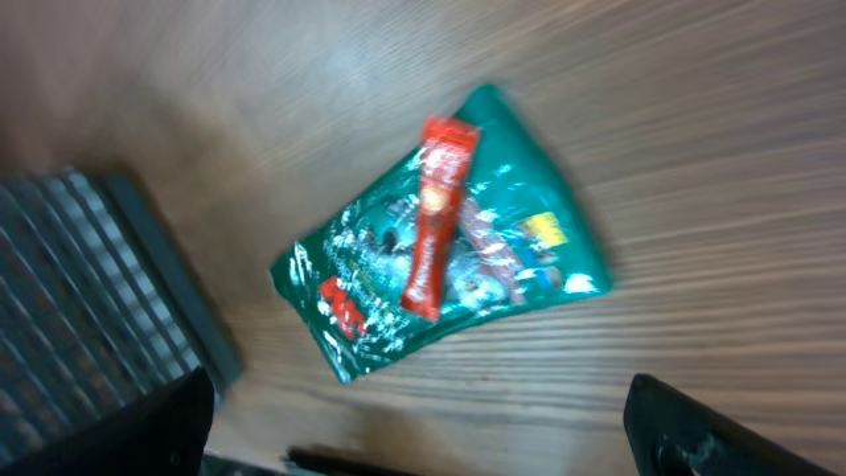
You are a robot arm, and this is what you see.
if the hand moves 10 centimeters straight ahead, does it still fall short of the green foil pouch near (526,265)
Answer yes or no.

yes

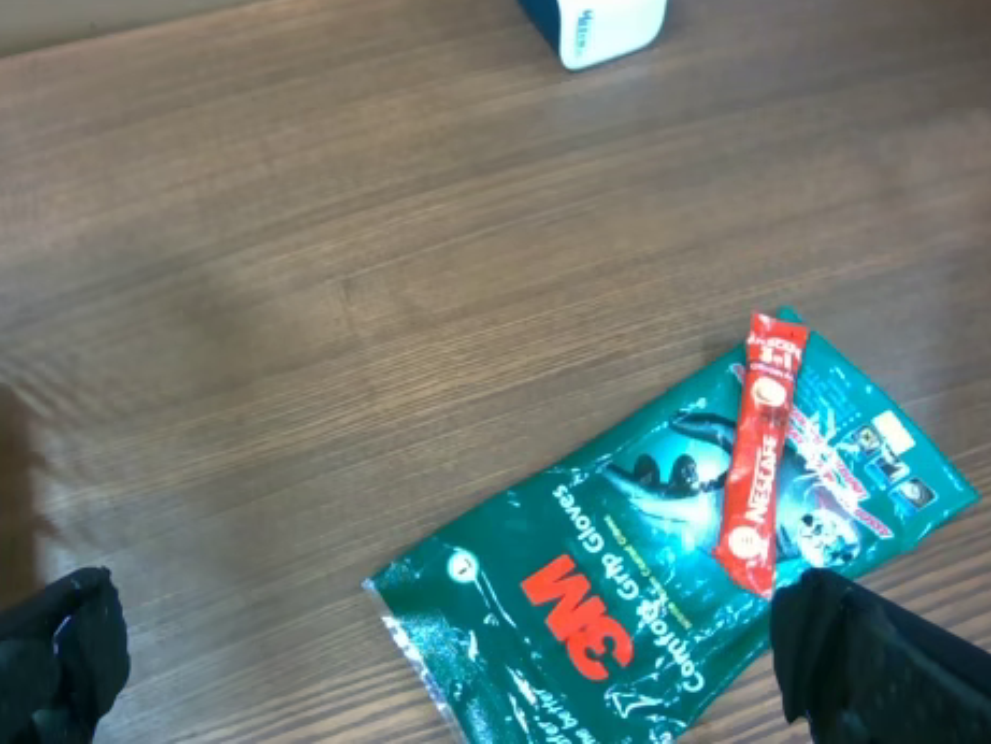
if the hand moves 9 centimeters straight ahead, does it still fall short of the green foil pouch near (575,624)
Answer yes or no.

yes

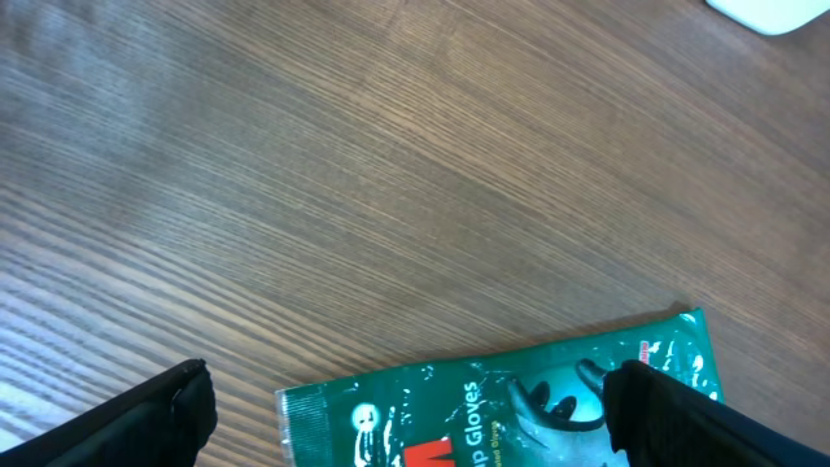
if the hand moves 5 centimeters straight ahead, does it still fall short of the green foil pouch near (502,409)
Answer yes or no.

yes

